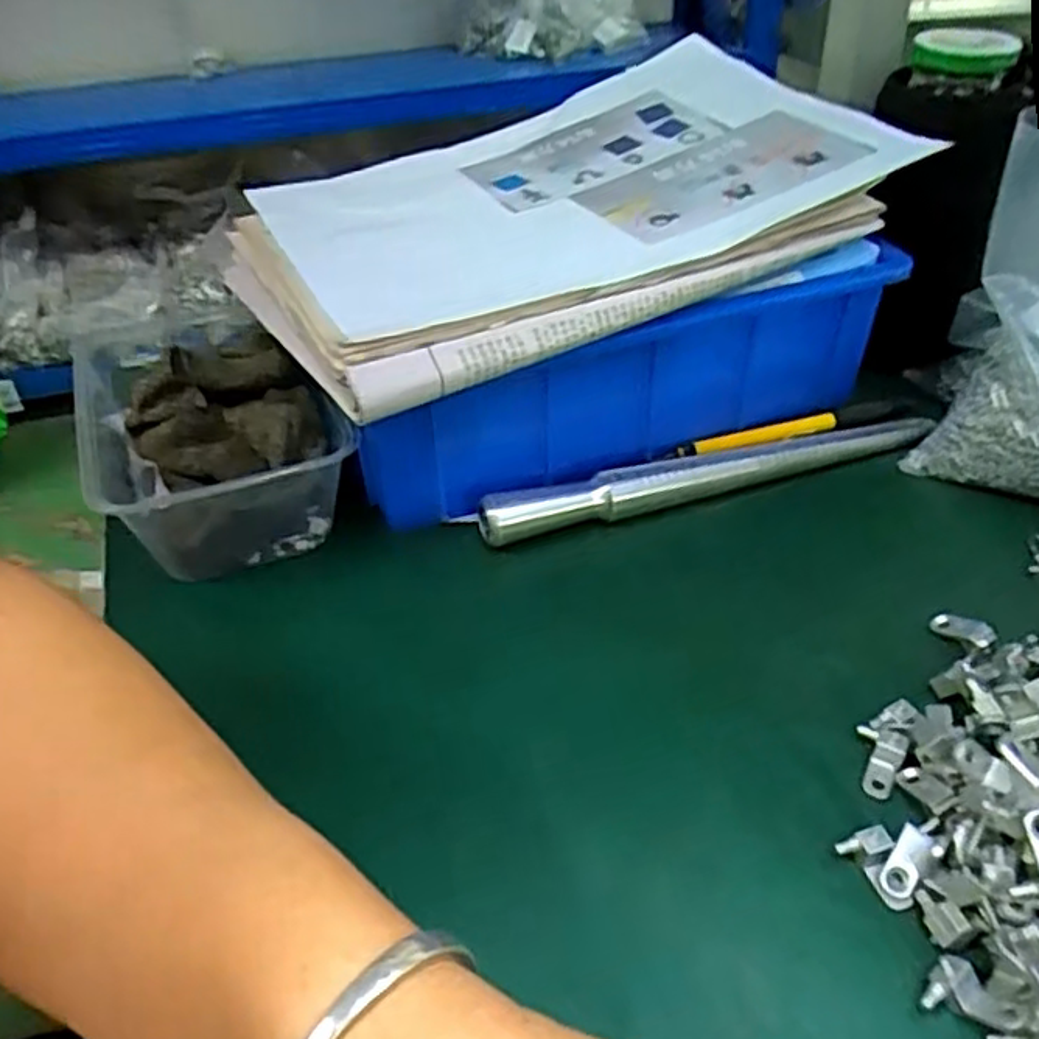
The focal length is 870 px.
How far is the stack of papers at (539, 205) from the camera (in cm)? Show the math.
Opposite edges: (297, 359), (935, 140)
Actual size ≈ 33.9 cm
Size in the image = √((935 - 297)² + (359 - 140)²) = 675 px
Depth = focal length × actual size / size in the image = 870 × 33.9 / 675 = 43.7 cm
